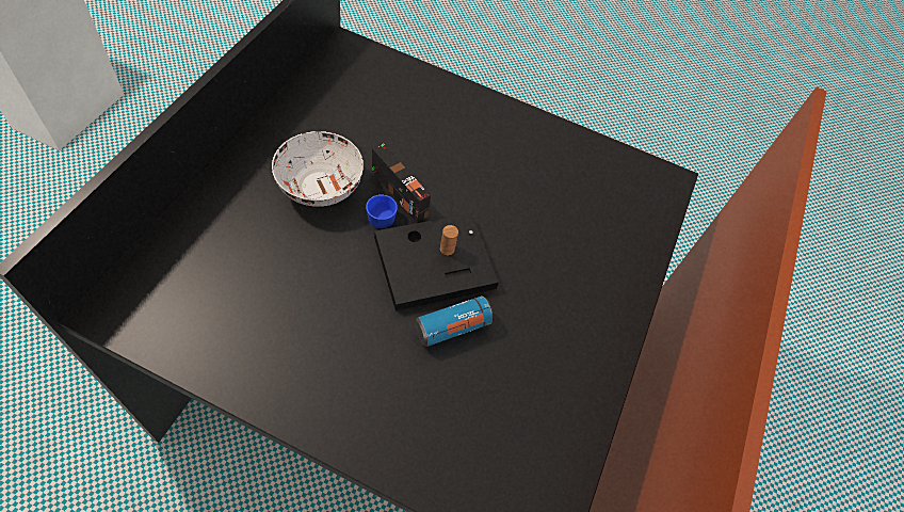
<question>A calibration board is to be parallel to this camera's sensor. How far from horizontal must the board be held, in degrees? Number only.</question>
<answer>33</answer>
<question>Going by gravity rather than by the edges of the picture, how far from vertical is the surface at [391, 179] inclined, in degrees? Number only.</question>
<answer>1</answer>
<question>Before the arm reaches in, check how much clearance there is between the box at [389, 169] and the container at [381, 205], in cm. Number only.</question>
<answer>2</answer>
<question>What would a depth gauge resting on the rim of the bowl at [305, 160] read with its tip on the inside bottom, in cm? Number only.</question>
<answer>7</answer>
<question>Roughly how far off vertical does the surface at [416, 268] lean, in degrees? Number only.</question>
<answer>90</answer>
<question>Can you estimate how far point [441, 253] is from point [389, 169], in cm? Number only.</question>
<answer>20</answer>
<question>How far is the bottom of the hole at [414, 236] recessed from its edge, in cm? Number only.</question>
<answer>2</answer>
